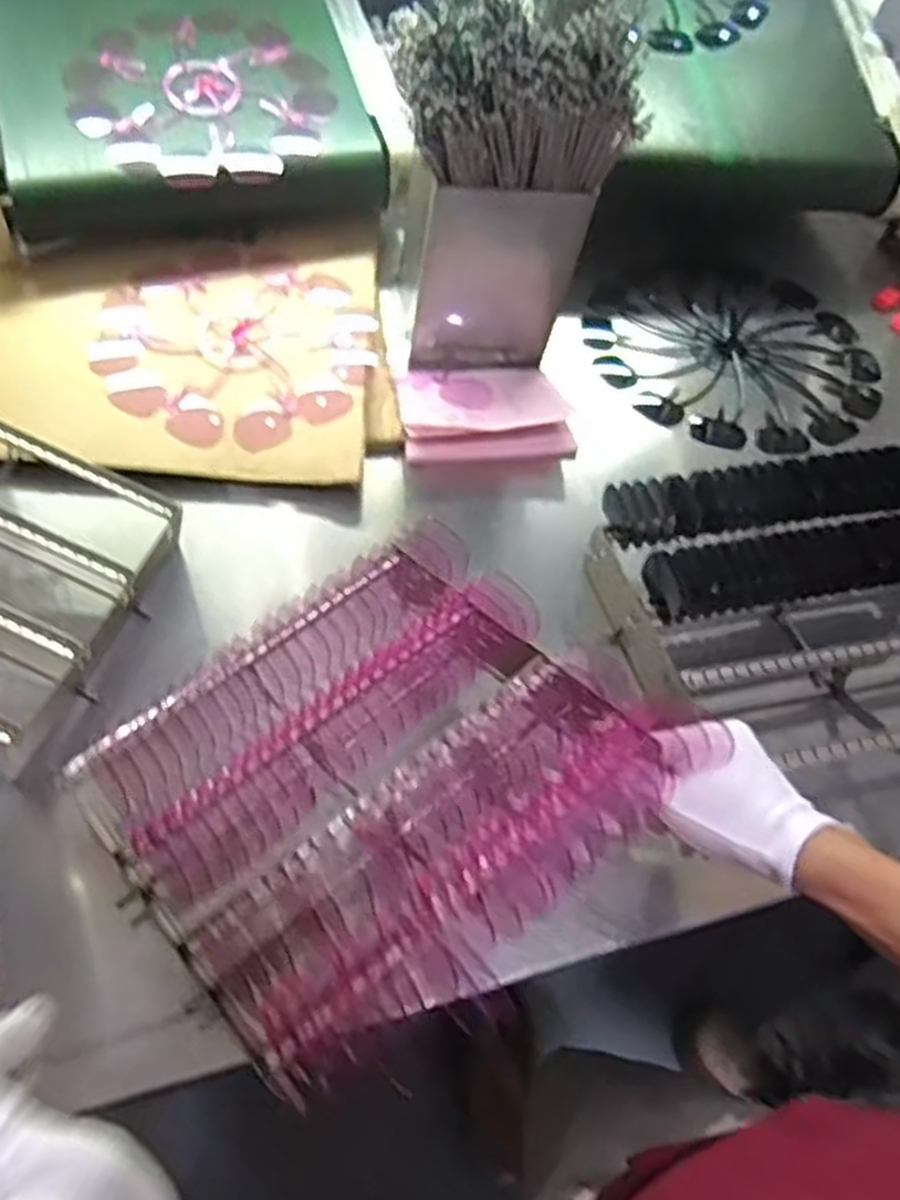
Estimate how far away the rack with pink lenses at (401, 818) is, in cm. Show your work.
Endpoints: (221, 1018), (652, 714)
Real size ≈ 34.6 cm
Size in the image = √((652 - 221)² + (1018 - 714)²) = 527 px
Focal length ≈ 860 px
Depth = focal length · real size / size in the image = 860 · 34.6 / 527 = 56.5 cm
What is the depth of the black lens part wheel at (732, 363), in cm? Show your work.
Endpoints: (592, 363), (879, 363)
Real size ≈ 32.7 cm
Size in the image = 879 - 592 = 287 px
Depth = focal length · real size / size in the image = 860 · 32.7 / 287 = 98.0 cm
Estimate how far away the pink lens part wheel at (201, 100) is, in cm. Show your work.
Endpoints: (68, 107), (337, 93)
Real size ≈ 29.8 cm
Size in the image = √((337 - 68)² + (107 - 93)²) = 269 px
Depth = focal length · real size / size in the image = 860 · 29.8 / 269 = 95.3 cm
